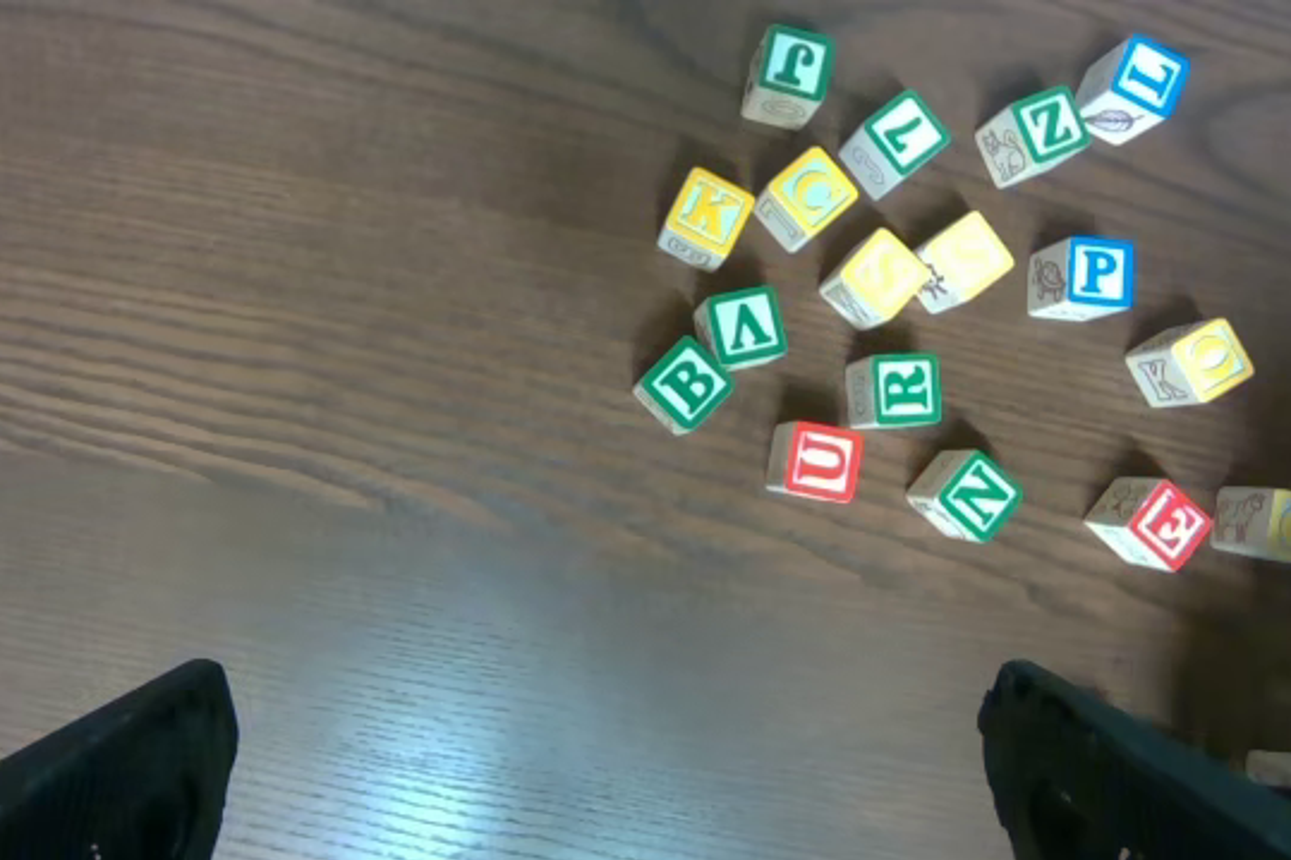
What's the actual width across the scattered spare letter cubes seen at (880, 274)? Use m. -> 0.039m
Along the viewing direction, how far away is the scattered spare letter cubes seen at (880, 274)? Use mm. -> 334mm
